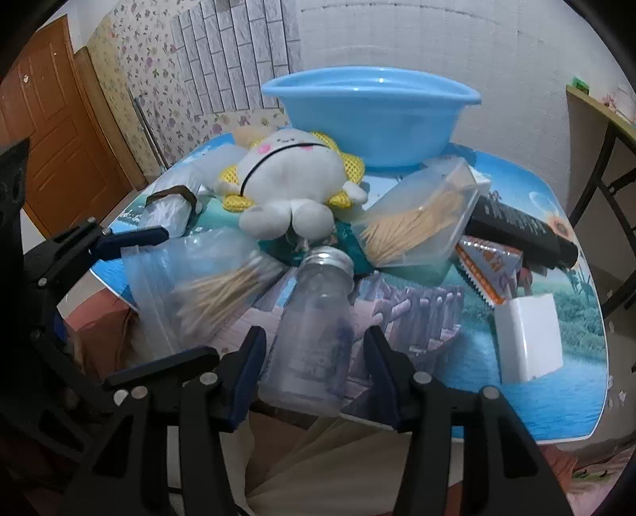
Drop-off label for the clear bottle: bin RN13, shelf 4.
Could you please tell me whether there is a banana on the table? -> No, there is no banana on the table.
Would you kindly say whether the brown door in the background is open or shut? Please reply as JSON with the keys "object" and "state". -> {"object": "brown door", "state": "shut"}
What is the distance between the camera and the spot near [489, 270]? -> Maybe 4.7 inches.
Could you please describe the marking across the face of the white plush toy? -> A thin dark line runs across the plush toy's face.
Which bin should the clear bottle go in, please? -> Bin RN13
